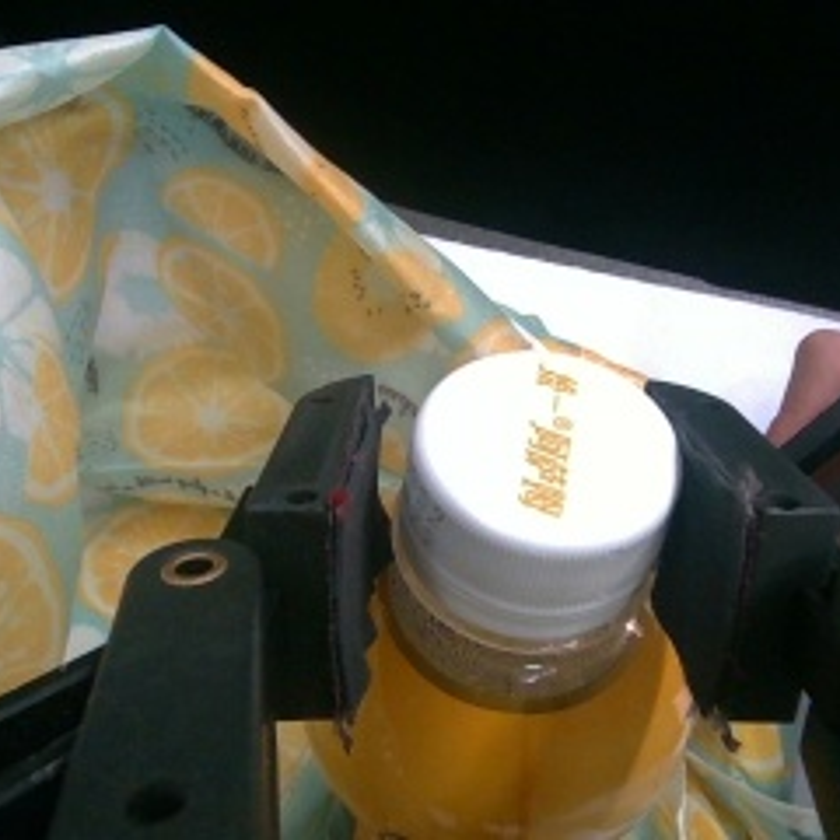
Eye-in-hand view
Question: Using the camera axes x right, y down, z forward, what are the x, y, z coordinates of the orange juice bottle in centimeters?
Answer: (1.0, 4.0, 9.5)

